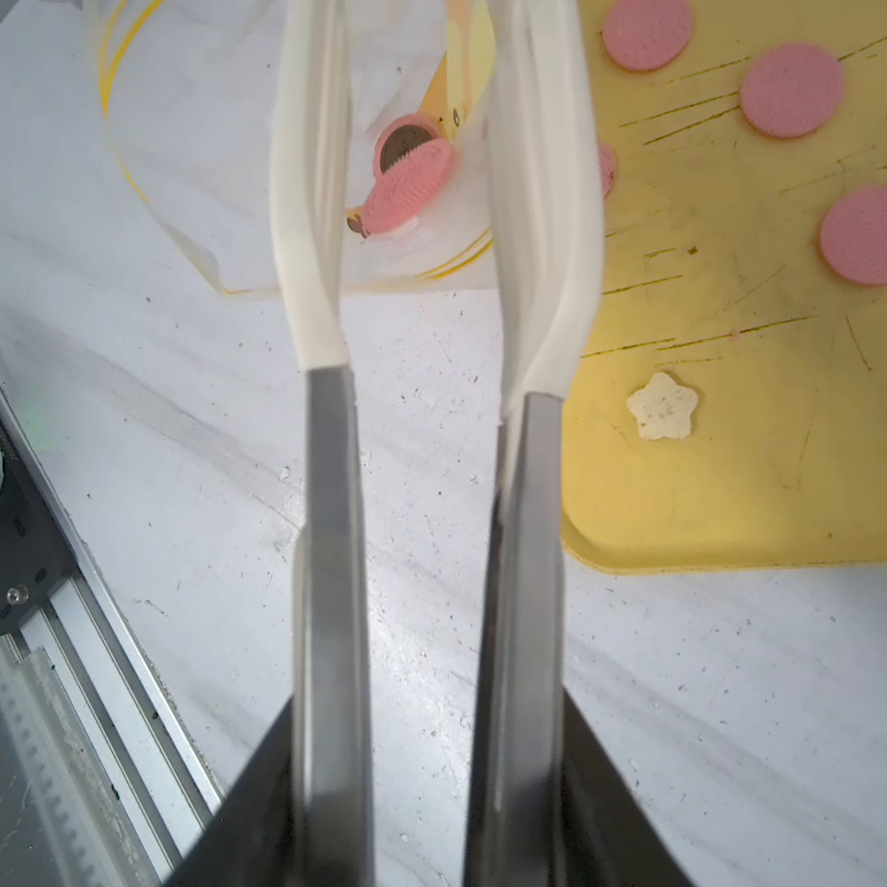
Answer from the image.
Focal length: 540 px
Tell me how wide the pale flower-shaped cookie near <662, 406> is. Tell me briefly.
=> The pale flower-shaped cookie near <662, 406>: about 3 cm.
